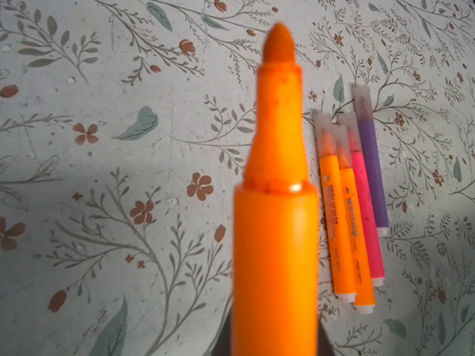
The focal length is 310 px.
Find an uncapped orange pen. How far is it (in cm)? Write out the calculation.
Pixel: (275, 242)
Endpoints: (233, 217), (318, 218)
Apparent span = sqrt((318 - 233)^2 + (218 - 217)^2) = 85 px
Real span: about 1.4 cm
Distance = focal length * real span / apparent span = 310 * 1.4 / 85 = 5.1 cm
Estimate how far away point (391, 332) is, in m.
0.238
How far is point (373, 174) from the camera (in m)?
0.269
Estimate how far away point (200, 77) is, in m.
0.217
